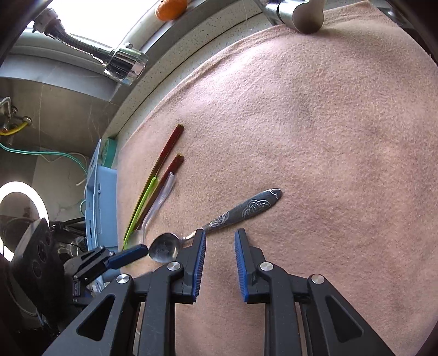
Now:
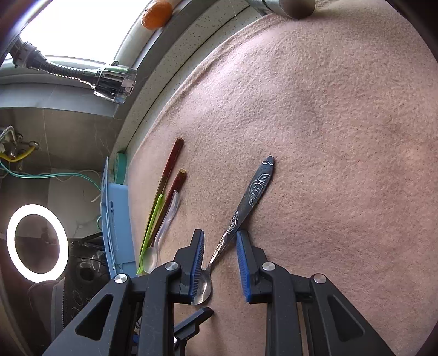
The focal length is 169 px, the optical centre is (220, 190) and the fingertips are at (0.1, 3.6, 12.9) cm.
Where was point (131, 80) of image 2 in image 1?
[142, 64]
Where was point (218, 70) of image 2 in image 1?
[225, 68]
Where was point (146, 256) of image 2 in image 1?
[131, 239]
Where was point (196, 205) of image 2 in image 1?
[191, 187]
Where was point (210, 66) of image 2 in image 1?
[218, 63]
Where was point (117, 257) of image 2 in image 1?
[100, 241]
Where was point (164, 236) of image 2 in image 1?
[153, 218]
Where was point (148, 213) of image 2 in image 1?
[138, 196]
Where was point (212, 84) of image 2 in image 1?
[218, 79]
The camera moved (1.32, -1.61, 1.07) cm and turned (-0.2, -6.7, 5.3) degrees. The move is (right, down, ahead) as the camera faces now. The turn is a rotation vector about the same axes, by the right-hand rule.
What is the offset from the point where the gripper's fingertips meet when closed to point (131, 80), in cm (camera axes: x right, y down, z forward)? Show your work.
In image 1: (142, 64)
Lens distortion: too large to triangulate
Depth: about 14.4 cm
Right of the camera: about -10.2 cm
Down from the camera: about -12.7 cm
From the fingertips = (right, down, depth) - fingertips = (-10.2, -12.7, 14.4) - (0.1, 3.6, 12.9) = (-10.3, -16.3, 1.5) cm
Is that point where the fingertips would close? no
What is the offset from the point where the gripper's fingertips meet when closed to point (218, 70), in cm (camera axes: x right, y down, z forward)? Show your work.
In image 1: (225, 68)
Lens distortion: large, but it mostly cancels out here
With the camera's turn undone = (225, 68) rotated by (0.2, 6.7, -5.3) degrees = (233, 65)
Parallax in x = 233 - 218 = 15 px
Pixels from centre = 233 - 220 = 13 px
Depth = (focal length * move right - pixels from centre * move ahead) / parallax = (169 * 1.32 - 13 * 1.07) / 15 = (223.08 - 13.91) / 15 = 209.17 / 15 = 13.9 cm
Right of the camera: about -0.2 cm
Down from the camera: about -12.0 cm
From the fingertips = (right, down, depth) - fingertips = (-0.2, -12.0, 13.9) - (0.1, 3.6, 12.9) = (-0.3, -15.6, 1.0) cm
Is that point where the fingertips would close? no
